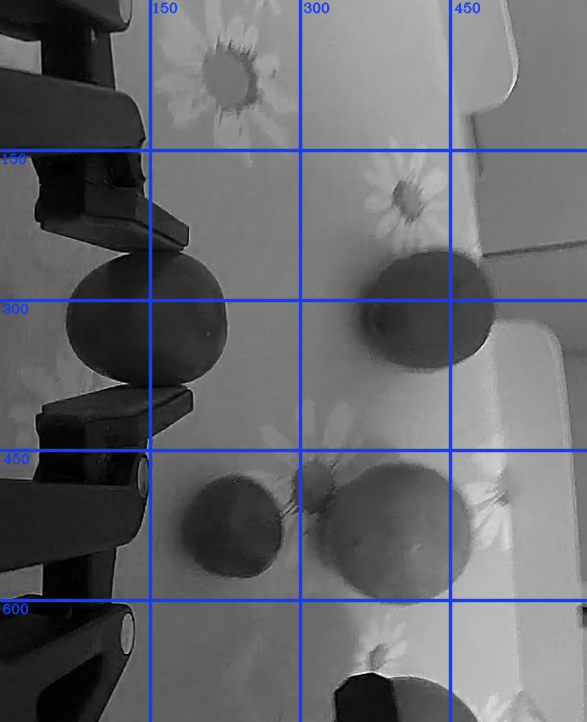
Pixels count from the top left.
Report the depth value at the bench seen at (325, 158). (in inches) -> It's about 11.0 inches away.
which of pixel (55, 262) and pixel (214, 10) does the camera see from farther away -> Farther: pixel (214, 10)
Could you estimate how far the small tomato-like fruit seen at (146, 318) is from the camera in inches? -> Roughly 5.3 inches from the viewpoint.
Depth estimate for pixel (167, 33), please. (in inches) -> It's about 9.0 inches away.
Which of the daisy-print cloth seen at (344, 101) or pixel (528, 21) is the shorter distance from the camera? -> The daisy-print cloth seen at (344, 101) sits closer.
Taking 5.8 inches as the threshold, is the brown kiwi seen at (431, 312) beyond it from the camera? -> Yes.
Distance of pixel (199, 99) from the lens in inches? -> Pixel (199, 99) sits about 9.3 inches away.
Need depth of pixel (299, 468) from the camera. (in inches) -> 10.6 inches.
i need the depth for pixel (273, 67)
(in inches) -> The camera is 10.2 inches from pixel (273, 67).
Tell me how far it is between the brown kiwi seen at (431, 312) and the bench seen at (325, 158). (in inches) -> They're about 2.9 inches apart.
